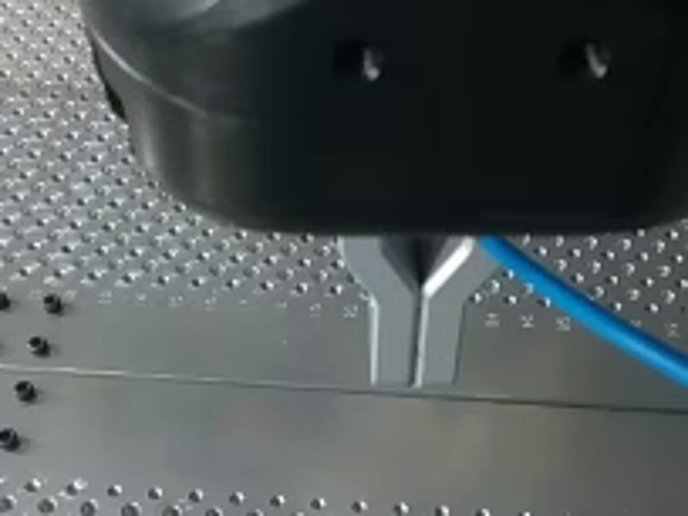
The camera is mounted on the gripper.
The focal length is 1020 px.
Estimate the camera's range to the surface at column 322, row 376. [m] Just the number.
0.545
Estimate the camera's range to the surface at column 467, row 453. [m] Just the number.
0.514
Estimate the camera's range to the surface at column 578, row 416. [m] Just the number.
0.531
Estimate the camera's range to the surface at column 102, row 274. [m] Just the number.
0.592
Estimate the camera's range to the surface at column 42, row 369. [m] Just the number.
0.543
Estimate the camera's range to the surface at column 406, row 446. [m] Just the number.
0.516
